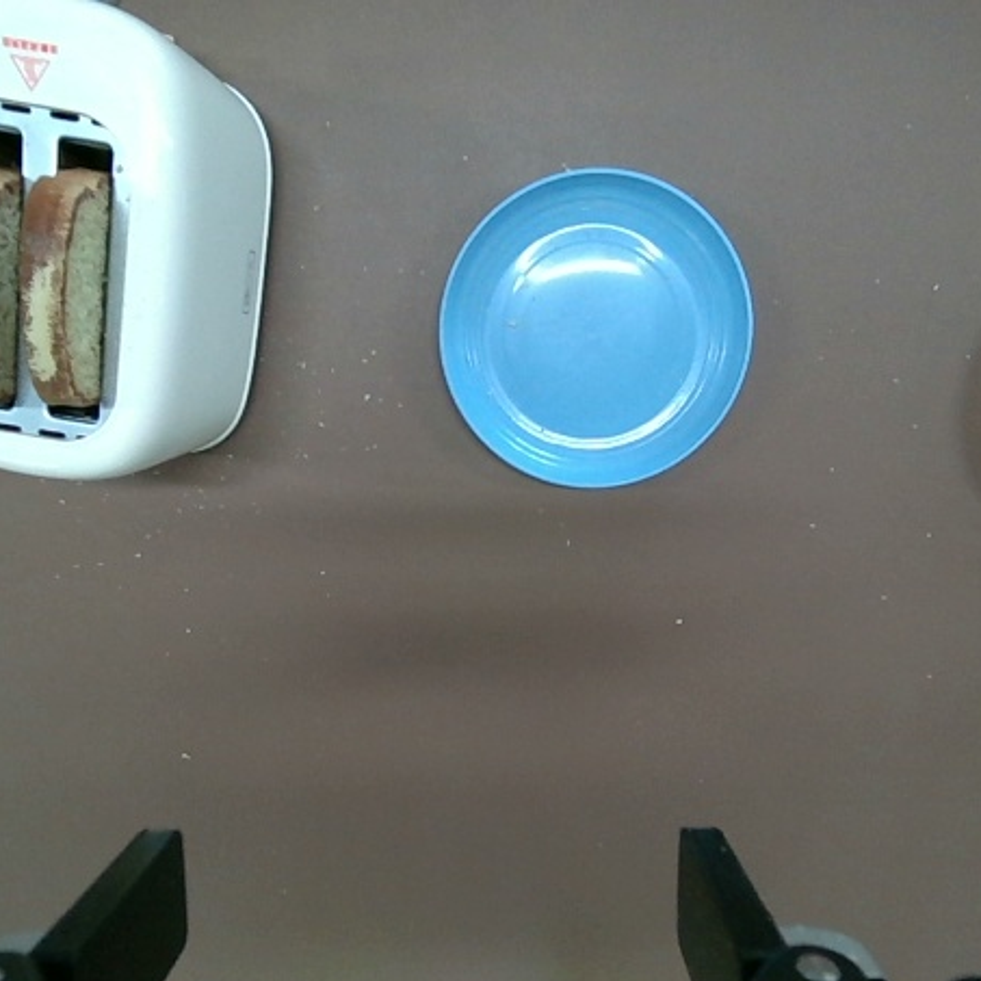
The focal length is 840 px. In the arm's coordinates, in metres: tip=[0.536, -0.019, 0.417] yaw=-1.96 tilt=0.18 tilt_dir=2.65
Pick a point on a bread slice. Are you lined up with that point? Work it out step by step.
Bread slice: at (63, 260)
Going straight down, the gripper lands at: (483, 455)
Error right in the picture ≈ -0.171 m
Error up in the picture ≈ 0.123 m
Picture right, in the arm's axes = (cos(yaw), sin(yaw)) = (cos(-1.96), sin(-1.96)) = (-0.379, -0.925)
Picture up, in the arm's axes = (-sin(yaw), cos(yaw)) = (0.925, -0.379)
Move = error right · picture right + error up · picture up = -0.171 · (-0.379, -0.925) + 0.123 · (0.925, -0.379) = (0.179, 0.112) m
Target = tip + move = (0.536, -0.019) + (0.179, 0.112) = (0.715, 0.093) m
Length of the move = √(0.179² + 0.112²) = 0.211 m
Lined up (within 0.02 m)? 0.211 ≥ 0.02, so no
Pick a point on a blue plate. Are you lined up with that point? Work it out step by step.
Blue plate: at (598, 323)
Going straight down, the gripper lands at: (483, 455)
Error right in the picture ≈ 0.076 m
Error up in the picture ≈ 0.086 m
Picture right, in the arm's axes = (cos(yaw), sin(yaw)) = (cos(-1.96), sin(-1.96)) = (-0.379, -0.925)
Picture up, in the arm's axes = (-sin(yaw), cos(yaw)) = (0.925, -0.379)
Move = error right · picture right + error up · picture up = 0.076 · (-0.379, -0.925) + 0.086 · (0.925, -0.379) = (0.051, -0.103) m
Target = tip + move = (0.536, -0.019) + (0.051, -0.103) = (0.587, -0.122) m
Length of the move = √(0.051² + (-0.103)²) = 0.115 m
Lined up (within 0.02 m)? 0.115 ≥ 0.02, so no
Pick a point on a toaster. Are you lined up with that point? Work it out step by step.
Toaster: at (40, 87)
Going straight down, the gripper lands at: (483, 455)
Error right in the picture ≈ -0.191 m
Error up in the picture ≈ 0.199 m
Picture right, in the arm's axes = (cos(yaw), sin(yaw)) = (cos(-1.96), sin(-1.96)) = (-0.379, -0.925)
Picture up, in the arm's axes = (-sin(yaw), cos(yaw)) = (0.925, -0.379)
Move = error right · picture right + error up · picture up = -0.191 · (-0.379, -0.925) + 0.199 · (0.925, -0.379) = (0.256, 0.101) m
Target = tip + move = (0.536, -0.019) + (0.256, 0.101) = (0.792, 0.082) m
Length of the move = √(0.256² + 0.101²) = 0.275 m
Lined up (within 0.02 m)? 0.275 ≥ 0.02, so no
